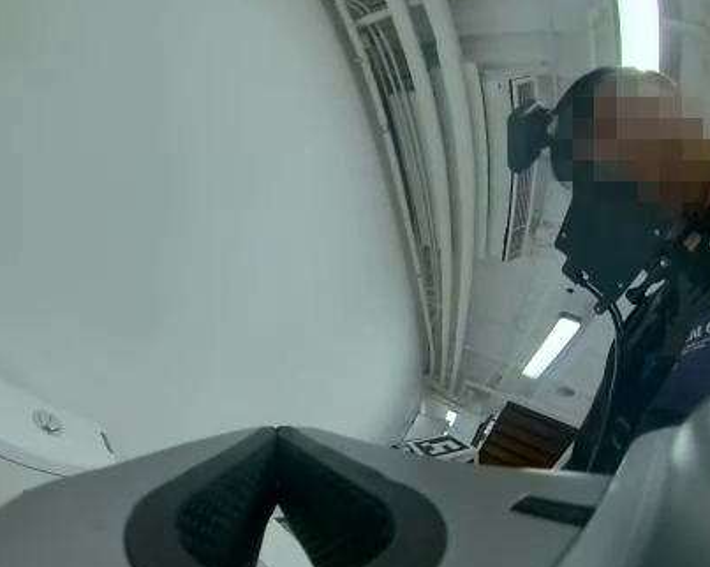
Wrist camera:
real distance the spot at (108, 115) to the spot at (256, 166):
66.8 cm
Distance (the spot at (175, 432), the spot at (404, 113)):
258.9 cm
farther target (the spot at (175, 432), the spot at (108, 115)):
The spot at (175, 432)
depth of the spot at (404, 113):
191.7 cm
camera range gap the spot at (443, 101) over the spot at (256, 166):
57.1 cm
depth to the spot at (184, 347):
98.0 cm
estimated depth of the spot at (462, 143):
179.1 cm
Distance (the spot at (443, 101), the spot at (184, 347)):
220.4 cm
